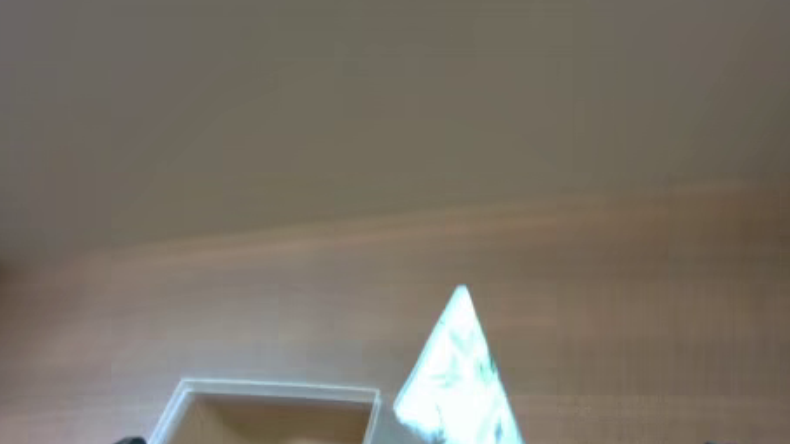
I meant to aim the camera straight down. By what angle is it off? 52 deg
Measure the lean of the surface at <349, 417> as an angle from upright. 4 deg
